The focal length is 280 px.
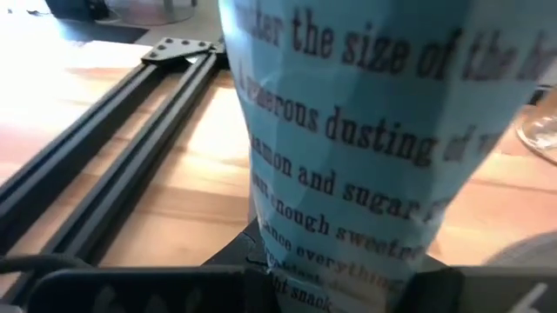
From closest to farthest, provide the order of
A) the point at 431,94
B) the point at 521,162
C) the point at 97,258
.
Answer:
the point at 431,94, the point at 97,258, the point at 521,162

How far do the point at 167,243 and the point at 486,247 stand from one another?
0.206 metres

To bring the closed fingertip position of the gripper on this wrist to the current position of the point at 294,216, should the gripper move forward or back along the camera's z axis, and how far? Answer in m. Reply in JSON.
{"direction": "back", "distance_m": 0.050}

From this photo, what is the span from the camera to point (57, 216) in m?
0.185

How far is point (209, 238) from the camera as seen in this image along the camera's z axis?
0.180 meters

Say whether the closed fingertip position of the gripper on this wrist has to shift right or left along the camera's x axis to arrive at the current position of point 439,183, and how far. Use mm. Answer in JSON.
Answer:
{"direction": "right", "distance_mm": 18}

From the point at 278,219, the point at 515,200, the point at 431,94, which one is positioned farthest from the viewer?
the point at 515,200

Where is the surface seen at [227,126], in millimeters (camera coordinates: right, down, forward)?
(-50, -31, 267)

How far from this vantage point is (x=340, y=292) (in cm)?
6.4

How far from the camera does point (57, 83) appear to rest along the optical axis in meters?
0.306

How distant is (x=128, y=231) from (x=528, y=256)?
256 millimetres

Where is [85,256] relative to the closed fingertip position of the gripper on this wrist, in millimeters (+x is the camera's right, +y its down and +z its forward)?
(-116, 34, 42)

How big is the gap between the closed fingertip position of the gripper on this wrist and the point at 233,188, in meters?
0.113

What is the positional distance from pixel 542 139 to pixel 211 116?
311 millimetres

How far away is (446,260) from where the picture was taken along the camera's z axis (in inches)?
6.89

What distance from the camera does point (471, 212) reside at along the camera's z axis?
20.7 cm

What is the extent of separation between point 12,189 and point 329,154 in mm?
227

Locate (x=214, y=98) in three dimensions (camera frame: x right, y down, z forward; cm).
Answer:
(-7.1, -6.5, 29.9)

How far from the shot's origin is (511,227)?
7.87 inches

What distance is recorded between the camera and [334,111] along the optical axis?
0.047 metres

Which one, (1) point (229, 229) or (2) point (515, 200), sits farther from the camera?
(2) point (515, 200)

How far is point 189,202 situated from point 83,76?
0.770 ft

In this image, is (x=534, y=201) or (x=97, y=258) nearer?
(x=97, y=258)

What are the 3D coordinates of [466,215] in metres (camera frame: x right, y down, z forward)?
(0.136, 0.041, 0.204)

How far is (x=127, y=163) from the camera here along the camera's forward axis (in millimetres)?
206

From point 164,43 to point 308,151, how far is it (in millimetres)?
374

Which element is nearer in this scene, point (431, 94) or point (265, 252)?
point (431, 94)
